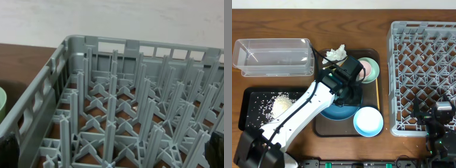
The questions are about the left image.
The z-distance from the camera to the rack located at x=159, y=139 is 23 centimetres.
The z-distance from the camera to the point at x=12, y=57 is 54 centimetres.
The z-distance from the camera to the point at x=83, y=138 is 29 centimetres.
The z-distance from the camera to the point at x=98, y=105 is 36 centimetres.
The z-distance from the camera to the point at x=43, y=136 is 28 centimetres.
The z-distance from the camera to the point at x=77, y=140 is 29 centimetres.
